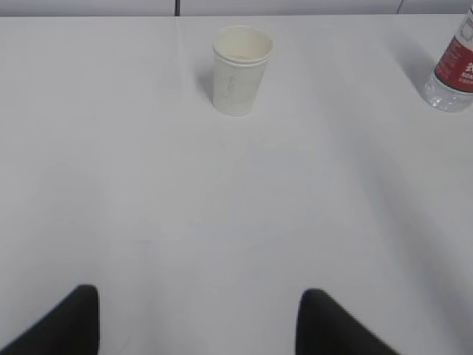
If I put my fingers on the right side of the bottle at pixel (449,87), from the camera's view, are they between the bottle at pixel (449,87) and the cup?
Answer:
no
If the aim is to nudge the cup so it ends up further from the bottle at pixel (449,87), should the gripper contact the cup on its left or right side from the camera's perspective?
Answer:
right
